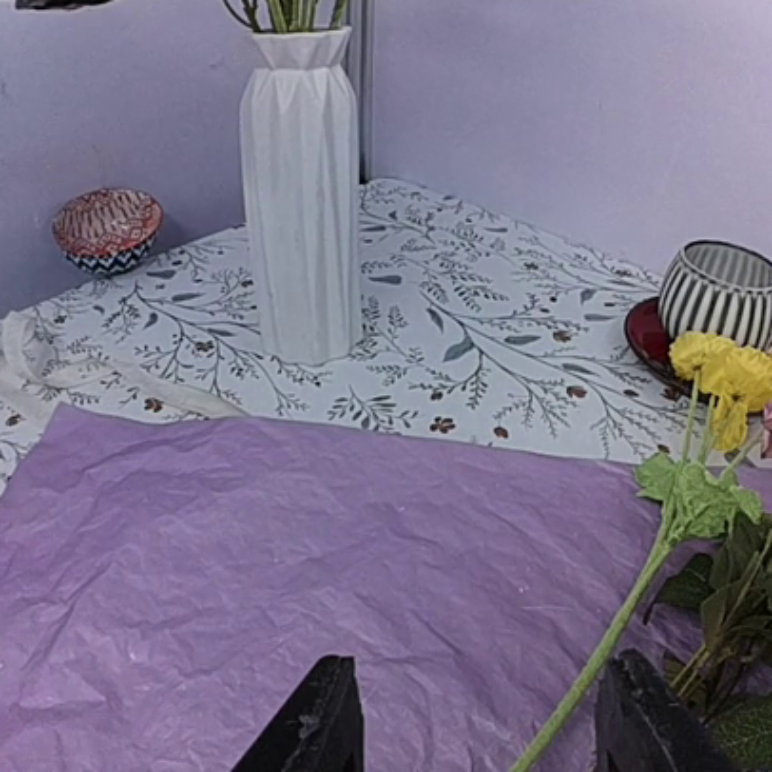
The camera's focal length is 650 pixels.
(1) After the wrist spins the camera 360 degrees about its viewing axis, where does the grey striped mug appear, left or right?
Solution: right
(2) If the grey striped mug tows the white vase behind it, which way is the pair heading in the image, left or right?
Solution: right
